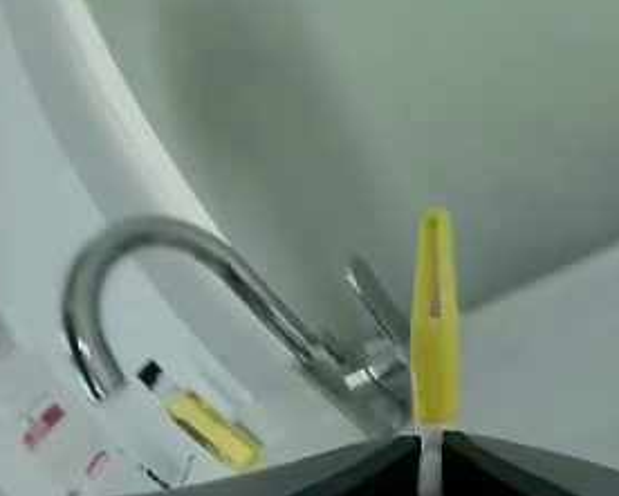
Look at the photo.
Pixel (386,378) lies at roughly 24.0 centimetres from the camera.
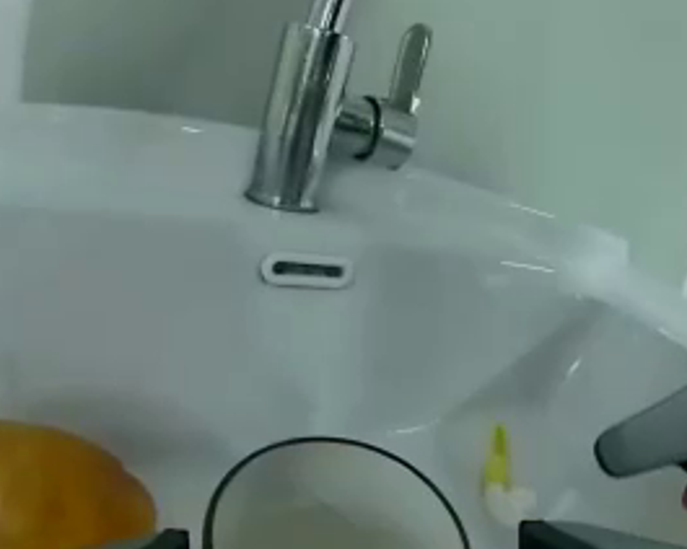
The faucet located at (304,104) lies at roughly 22.2 centimetres from the camera.
